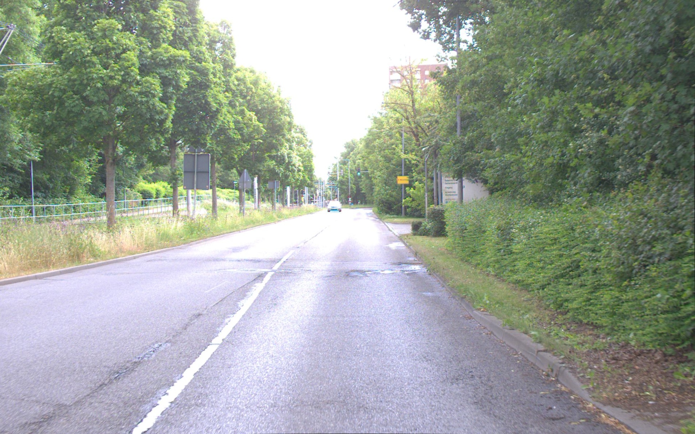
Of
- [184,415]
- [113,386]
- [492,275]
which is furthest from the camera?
[492,275]

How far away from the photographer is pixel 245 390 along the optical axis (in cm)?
1011

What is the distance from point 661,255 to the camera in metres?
10.7

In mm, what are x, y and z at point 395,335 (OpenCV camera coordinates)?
(578, 1403, 14248)

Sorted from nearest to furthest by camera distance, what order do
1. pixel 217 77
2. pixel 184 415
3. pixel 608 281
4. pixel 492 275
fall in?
pixel 184 415 → pixel 608 281 → pixel 492 275 → pixel 217 77

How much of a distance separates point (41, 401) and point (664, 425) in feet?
15.1

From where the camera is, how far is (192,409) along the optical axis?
9075 mm

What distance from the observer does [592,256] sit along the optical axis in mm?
13333

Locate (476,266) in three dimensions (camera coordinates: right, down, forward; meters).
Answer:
(2.74, 1.11, 25.82)

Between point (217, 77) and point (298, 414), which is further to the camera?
point (217, 77)

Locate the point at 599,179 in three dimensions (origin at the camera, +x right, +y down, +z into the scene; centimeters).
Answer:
(306, -40, 1492)

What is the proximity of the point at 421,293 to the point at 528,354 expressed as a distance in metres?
8.39

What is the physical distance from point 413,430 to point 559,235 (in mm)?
7290

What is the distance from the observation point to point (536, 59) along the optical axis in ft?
57.4

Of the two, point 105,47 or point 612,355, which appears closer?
point 612,355

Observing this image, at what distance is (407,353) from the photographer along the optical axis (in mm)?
12637

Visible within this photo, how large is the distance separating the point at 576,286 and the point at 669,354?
13.5 ft

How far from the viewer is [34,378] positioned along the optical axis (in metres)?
10.6

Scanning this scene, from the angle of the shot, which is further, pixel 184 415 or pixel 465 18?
pixel 465 18

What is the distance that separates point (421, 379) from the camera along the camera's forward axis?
10757 mm

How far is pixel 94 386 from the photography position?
10.1 m

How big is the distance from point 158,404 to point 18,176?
6628 cm

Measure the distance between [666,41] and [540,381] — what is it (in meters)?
3.29
